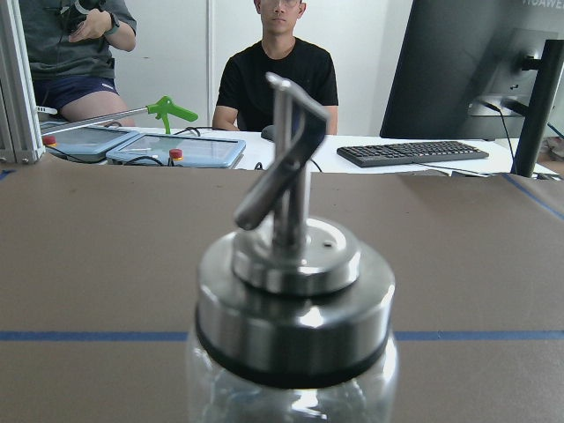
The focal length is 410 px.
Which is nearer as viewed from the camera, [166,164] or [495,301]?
[495,301]

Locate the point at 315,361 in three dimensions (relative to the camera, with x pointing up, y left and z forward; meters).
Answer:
(-0.033, -0.007, 0.088)

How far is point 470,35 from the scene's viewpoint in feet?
2.383

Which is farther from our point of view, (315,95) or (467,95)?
(315,95)

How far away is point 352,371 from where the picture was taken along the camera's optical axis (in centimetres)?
9.3

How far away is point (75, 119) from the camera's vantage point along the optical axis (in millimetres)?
1452

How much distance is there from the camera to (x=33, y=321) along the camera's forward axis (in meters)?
0.320

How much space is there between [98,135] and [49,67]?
1.981 feet

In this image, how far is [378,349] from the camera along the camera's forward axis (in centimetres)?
9.8

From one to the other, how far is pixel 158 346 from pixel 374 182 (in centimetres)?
45.6

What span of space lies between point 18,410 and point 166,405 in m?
0.089

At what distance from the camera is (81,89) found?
1477 millimetres

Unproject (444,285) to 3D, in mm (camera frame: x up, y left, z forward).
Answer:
(-74, -160, 404)

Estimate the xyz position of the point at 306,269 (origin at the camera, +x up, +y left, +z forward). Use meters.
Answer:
(-0.013, -0.005, 0.092)

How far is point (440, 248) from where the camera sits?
1.543ft

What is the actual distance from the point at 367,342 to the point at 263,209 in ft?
0.126

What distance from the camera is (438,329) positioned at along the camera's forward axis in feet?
1.120

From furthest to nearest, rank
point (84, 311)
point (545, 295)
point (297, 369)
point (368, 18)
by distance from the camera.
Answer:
point (368, 18), point (545, 295), point (84, 311), point (297, 369)

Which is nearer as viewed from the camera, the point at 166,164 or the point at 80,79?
the point at 166,164

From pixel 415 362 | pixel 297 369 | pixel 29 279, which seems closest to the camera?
pixel 297 369

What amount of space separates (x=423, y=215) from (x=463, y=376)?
0.950ft

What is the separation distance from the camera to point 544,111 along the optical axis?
0.754 meters

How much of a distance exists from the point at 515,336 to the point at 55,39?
1684 millimetres
